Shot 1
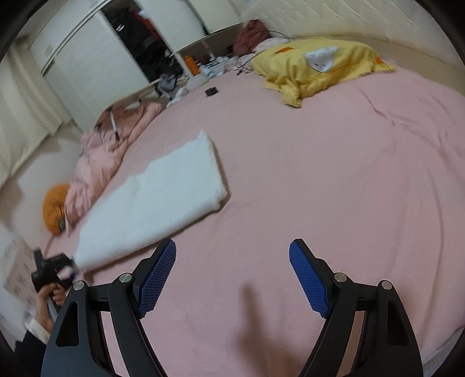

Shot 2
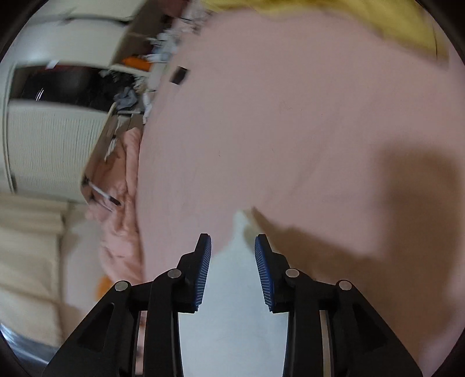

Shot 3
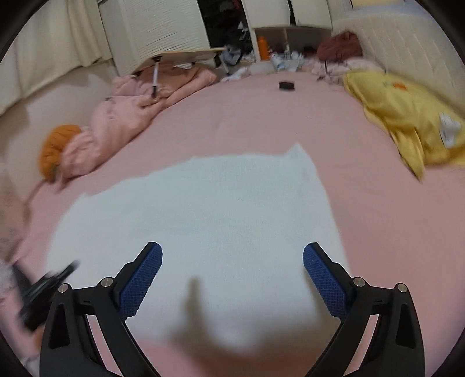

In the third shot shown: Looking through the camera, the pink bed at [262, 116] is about 44cm away.
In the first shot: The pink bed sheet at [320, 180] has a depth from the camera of 22cm.
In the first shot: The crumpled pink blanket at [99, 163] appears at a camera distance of 70cm.
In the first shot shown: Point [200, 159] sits 36cm from the camera.
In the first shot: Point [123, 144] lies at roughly 94cm from the camera.
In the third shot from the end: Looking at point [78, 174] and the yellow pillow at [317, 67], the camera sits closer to the yellow pillow at [317, 67].
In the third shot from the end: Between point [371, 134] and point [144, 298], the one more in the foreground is point [144, 298].
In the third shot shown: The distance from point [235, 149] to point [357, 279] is 31cm.
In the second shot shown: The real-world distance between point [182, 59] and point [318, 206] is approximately 74cm.
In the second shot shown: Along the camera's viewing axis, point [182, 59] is 55cm out.
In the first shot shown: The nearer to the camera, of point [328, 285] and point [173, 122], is point [328, 285].
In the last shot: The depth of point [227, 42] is 103cm.
